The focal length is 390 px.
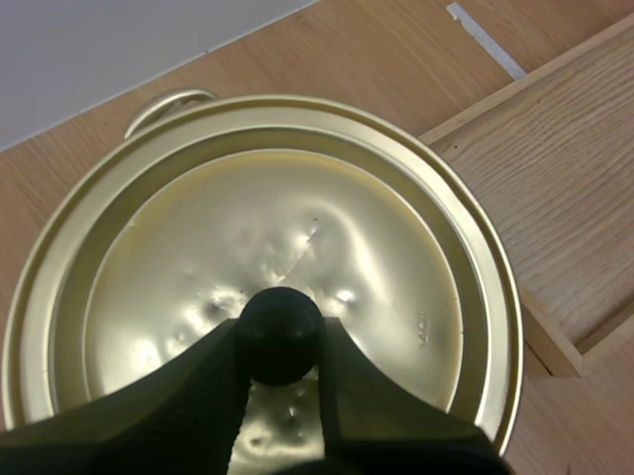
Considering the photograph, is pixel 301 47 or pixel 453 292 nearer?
pixel 453 292

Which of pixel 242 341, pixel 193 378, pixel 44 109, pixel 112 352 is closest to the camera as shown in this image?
pixel 193 378

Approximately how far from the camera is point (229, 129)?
0.15 metres

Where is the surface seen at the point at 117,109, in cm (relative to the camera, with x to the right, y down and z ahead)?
(-14.1, -8.7, 26.1)

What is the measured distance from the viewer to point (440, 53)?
28.9cm

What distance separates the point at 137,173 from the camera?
14.1 cm

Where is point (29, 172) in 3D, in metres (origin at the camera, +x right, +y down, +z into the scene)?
(-0.189, -0.041, 0.244)

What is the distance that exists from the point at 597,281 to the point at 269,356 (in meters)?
0.22

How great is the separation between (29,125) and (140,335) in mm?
201

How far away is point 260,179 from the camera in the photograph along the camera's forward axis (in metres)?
0.15

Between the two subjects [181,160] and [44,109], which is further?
[44,109]

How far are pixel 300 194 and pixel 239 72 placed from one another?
0.561 ft

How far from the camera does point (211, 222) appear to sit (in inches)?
5.69

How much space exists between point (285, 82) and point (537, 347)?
0.774ft

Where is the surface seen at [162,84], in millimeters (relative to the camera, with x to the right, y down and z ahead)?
(-113, -107, 269)

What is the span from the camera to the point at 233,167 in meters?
0.15

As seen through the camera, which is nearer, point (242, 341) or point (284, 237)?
point (242, 341)

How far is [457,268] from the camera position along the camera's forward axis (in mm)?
147

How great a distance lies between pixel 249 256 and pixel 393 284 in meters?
0.06

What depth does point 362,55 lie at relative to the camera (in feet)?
0.94

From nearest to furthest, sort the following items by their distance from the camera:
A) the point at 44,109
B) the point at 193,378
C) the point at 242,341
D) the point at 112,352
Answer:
the point at 193,378 < the point at 242,341 < the point at 112,352 < the point at 44,109

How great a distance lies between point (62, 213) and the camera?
135 millimetres

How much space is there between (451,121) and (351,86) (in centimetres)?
7.7
